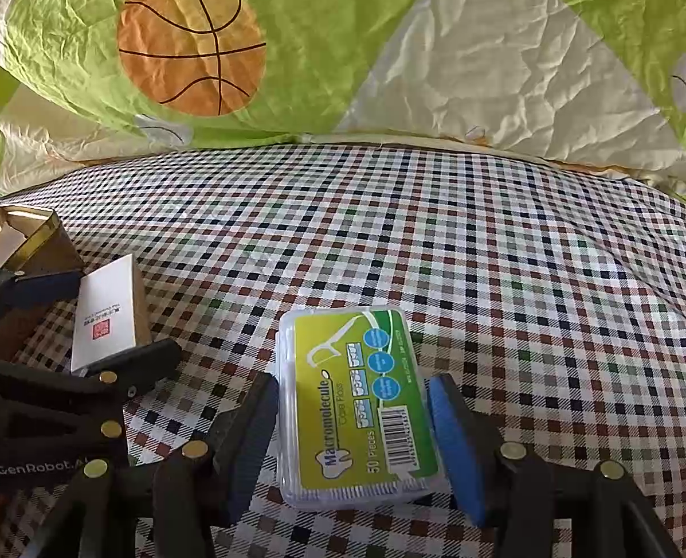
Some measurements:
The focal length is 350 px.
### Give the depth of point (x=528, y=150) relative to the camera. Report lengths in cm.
28 cm.

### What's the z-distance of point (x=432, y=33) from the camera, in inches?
9 in.

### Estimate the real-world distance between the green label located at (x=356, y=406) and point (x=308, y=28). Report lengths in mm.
270 mm.

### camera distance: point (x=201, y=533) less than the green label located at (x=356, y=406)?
Yes.

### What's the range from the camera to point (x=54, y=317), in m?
0.18 m.

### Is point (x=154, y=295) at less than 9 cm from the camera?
No.

